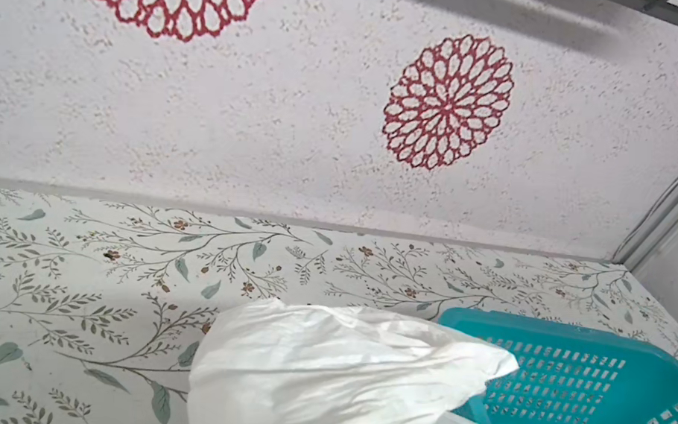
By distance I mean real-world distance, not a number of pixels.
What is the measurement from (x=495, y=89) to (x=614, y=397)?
1.181ft

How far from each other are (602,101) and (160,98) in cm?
58.4

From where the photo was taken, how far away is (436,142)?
69.6 centimetres

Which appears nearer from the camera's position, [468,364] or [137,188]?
[468,364]

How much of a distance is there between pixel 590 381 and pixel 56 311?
0.50m

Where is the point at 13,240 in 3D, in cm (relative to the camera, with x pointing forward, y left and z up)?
(44.7, 31.6, -2.6)

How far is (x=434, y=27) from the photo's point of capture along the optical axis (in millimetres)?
602

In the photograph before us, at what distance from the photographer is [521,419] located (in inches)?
19.78

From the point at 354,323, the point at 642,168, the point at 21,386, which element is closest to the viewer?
the point at 354,323

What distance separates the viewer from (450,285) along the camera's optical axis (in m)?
0.66

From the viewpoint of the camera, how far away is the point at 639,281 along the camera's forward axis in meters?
0.93

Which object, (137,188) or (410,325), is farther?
(137,188)

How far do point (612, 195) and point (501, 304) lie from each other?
315mm

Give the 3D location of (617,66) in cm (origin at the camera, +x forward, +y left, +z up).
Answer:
(71.1, -35.1, 17.1)

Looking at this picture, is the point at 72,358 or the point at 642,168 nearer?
the point at 72,358

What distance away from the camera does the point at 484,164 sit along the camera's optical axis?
741 mm

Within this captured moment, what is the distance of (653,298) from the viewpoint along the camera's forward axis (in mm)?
904

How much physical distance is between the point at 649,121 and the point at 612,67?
0.419 ft

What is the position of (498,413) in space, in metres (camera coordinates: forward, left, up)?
(0.491, -0.149, -0.183)

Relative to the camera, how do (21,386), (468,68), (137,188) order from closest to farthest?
(21,386) < (137,188) < (468,68)

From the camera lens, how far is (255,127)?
0.60 meters

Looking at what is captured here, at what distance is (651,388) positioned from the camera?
1.651 feet

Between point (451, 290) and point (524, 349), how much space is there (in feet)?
0.61
